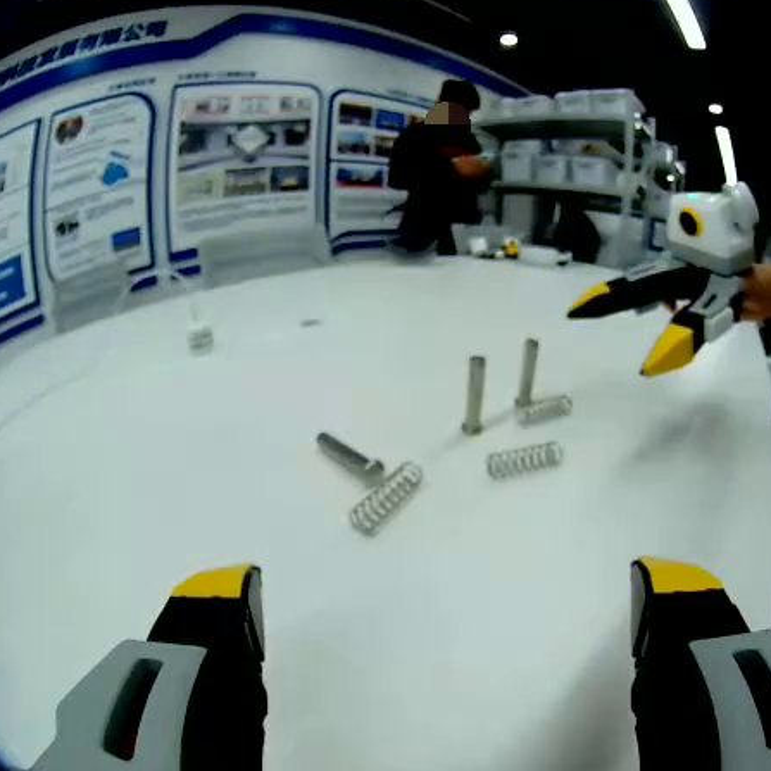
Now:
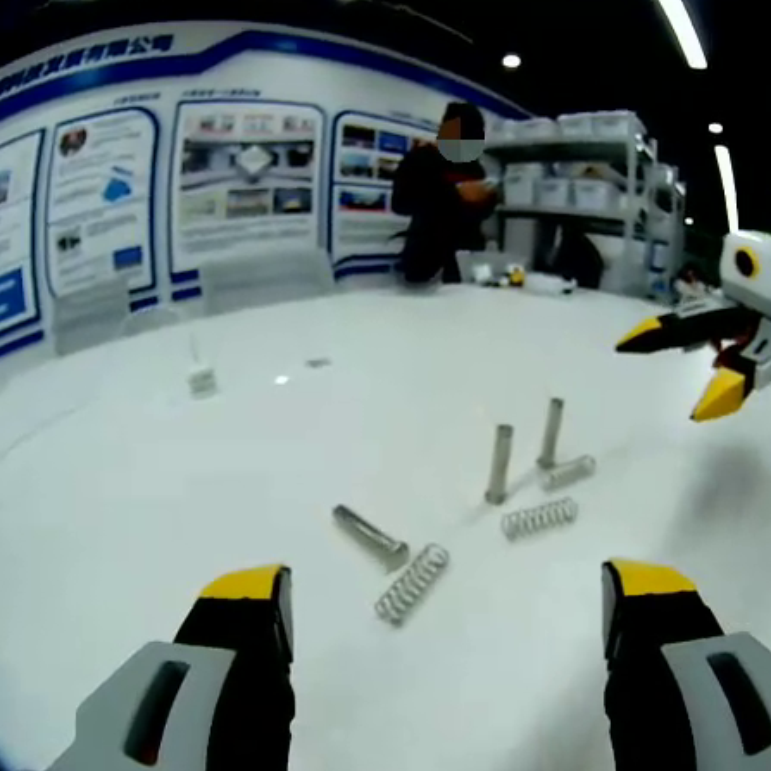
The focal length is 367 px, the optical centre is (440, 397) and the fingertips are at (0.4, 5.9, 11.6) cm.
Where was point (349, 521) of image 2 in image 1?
[330, 446]
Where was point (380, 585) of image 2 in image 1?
[356, 499]
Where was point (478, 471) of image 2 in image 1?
[457, 408]
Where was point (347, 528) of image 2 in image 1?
[328, 452]
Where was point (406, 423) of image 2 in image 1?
[391, 369]
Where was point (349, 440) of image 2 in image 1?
[335, 384]
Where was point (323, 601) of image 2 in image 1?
[304, 527]
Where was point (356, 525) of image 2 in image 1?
[336, 448]
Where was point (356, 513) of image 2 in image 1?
[337, 438]
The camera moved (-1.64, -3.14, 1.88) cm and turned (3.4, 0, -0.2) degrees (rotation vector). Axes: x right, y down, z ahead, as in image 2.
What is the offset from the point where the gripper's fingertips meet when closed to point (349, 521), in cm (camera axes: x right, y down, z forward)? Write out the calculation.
Same point in image 1: (330, 446)
Lens distortion: too large to triangulate
Estimated depth ≈ 21.3 cm
Right of the camera ≈ -5.6 cm
Down from the camera ≈ 7.7 cm
Offset = (right, down, depth) − fingertips = (-5.6, 7.7, 21.3) − (0.4, 5.9, 11.6) = (-6.0, 1.8, 9.7) cm
Is that point where the fingertips would close? no
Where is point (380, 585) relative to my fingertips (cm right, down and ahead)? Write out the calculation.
Same point in image 1: (356, 499)
Lens distortion: too large to triangulate
Estimated depth ≈ 18.2 cm
Right of the camera ≈ -3.3 cm
Down from the camera ≈ 10.4 cm
Offset = (right, down, depth) − fingertips = (-3.3, 10.4, 18.2) − (0.4, 5.9, 11.6) = (-3.7, 4.5, 6.6) cm
Is that point where the fingertips would close? no
